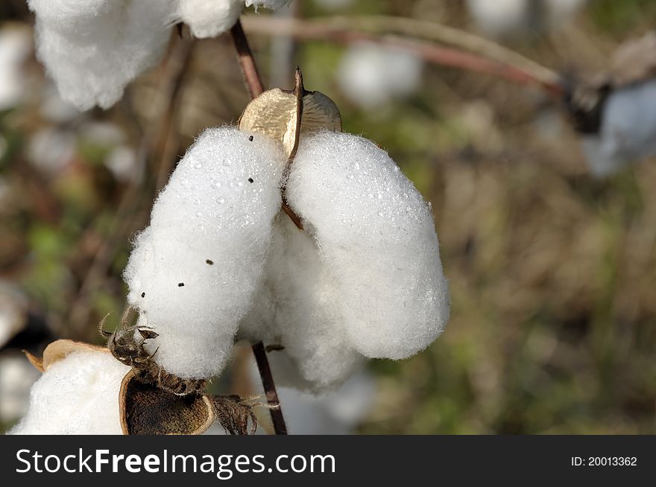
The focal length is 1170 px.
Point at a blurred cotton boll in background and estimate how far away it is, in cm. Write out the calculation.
Position in the image: (378, 74)
Edge pixels: (338, 76), (421, 72)
Span in the image = √((421 - 338)² + (76 - 72)²) = 83 px
Real span ≈ 5.6 cm
Depth = focal length × real span / span in the image = 1170 × 5.6 / 83 = 78.9 cm
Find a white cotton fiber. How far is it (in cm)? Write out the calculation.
Position in the image: (205, 248)
Edge pixels: (169, 371), (241, 132)
Span in the image = √((241 - 169)² + (371 - 132)²) = 250 px
Real span ≈ 5.9 cm
Depth = focal length × real span / span in the image = 1170 × 5.9 / 250 = 27.6 cm
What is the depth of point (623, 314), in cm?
69.7
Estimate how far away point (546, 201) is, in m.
0.810
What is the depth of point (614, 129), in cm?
46.2
